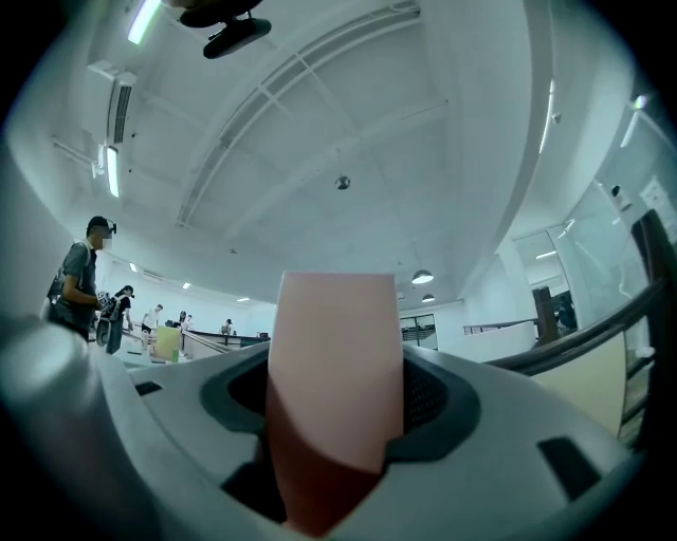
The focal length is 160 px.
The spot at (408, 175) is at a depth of 2.4 m.
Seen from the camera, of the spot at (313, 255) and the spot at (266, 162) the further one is the spot at (313, 255).
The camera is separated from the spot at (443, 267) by 5.0 m.
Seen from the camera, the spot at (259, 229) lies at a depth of 3.6 m.
